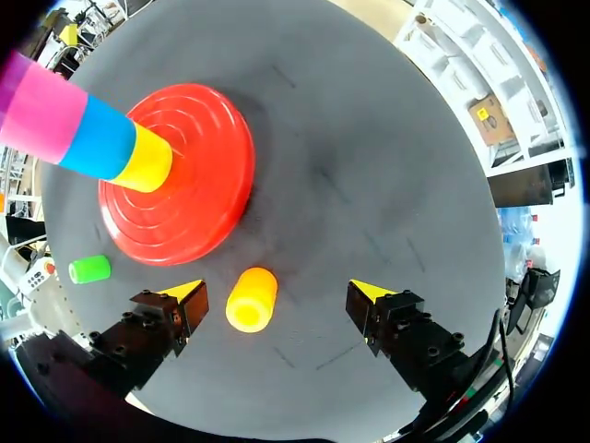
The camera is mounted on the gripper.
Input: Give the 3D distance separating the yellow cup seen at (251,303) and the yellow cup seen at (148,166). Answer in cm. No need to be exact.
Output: 11
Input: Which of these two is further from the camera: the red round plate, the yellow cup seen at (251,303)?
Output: red round plate
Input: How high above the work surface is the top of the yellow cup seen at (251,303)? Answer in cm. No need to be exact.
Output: 5
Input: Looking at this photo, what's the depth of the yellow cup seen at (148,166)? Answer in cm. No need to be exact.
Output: 11
